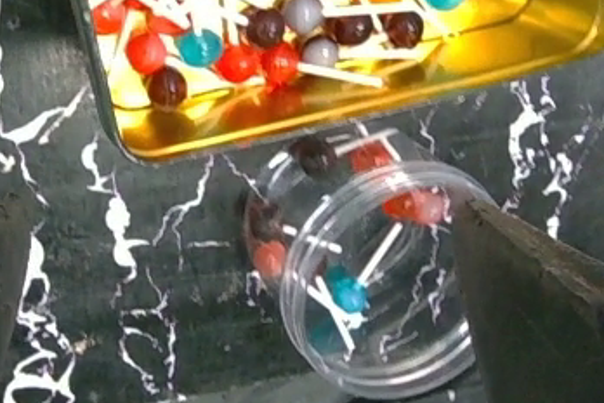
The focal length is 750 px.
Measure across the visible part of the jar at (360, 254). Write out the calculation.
True size ≈ 9.3 cm
Edge pixels: (349, 391), (371, 135)
Size in pixels = √((371 − 349)² + (391 − 135)²) = 257 px
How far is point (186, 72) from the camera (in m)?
0.254
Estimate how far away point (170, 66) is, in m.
0.248
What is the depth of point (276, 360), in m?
0.321
